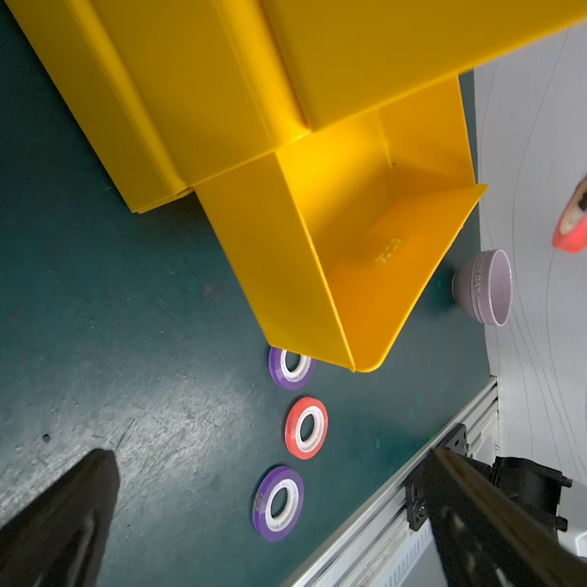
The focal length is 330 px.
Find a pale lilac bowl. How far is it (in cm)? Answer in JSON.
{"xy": [487, 287], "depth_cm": 48.3}
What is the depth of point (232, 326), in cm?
25.7
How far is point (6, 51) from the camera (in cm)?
16.6
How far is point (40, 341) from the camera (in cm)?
17.6
